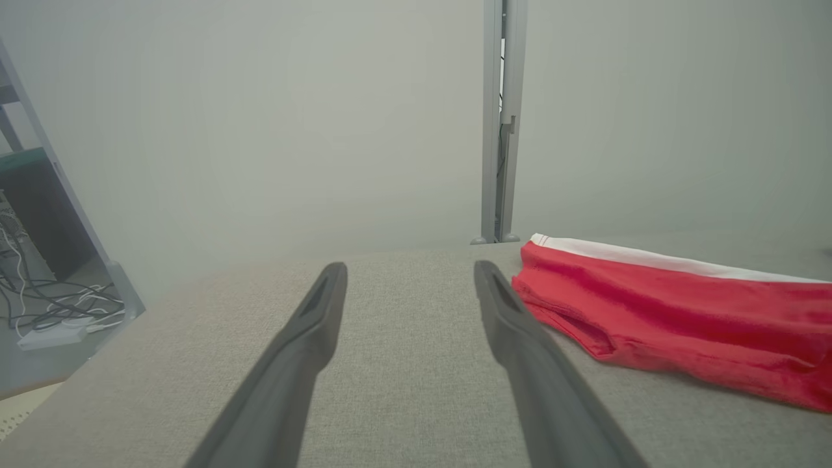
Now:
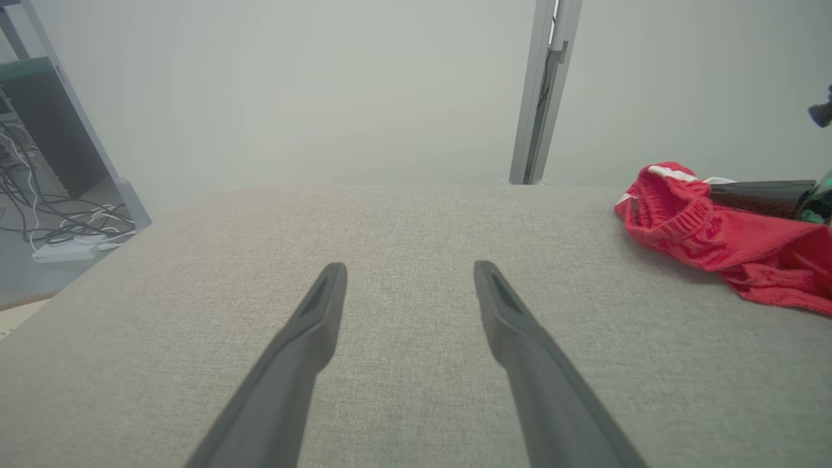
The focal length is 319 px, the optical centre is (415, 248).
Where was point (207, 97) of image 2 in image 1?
[197, 184]
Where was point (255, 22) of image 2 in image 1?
[242, 118]
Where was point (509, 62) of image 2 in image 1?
[468, 136]
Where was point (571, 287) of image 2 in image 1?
hidden
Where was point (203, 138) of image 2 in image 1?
[194, 220]
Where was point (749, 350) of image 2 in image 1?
[682, 385]
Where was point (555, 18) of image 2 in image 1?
[502, 95]
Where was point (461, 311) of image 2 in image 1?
[434, 374]
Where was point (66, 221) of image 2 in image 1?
[53, 305]
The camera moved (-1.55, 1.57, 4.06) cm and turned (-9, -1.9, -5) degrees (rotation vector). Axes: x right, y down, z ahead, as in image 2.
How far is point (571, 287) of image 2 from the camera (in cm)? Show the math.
Match in image 1: hidden, so can't triangulate
Estimated depth ≈ 22.8 cm
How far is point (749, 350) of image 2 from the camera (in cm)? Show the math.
Match in image 1: (682, 385)
Lens distortion: too large to triangulate
Estimated depth ≈ 18.1 cm
